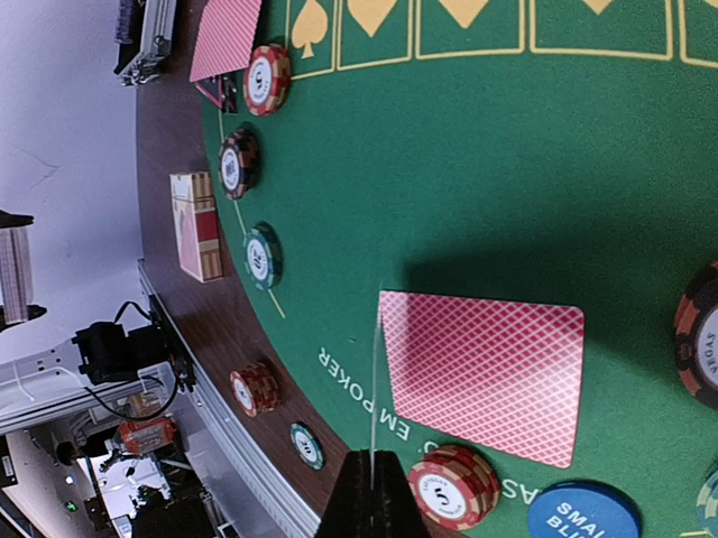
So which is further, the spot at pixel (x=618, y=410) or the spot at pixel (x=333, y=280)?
The spot at pixel (x=333, y=280)
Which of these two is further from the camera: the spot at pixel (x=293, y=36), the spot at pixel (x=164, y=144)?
The spot at pixel (x=164, y=144)
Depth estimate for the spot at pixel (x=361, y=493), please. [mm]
72 mm
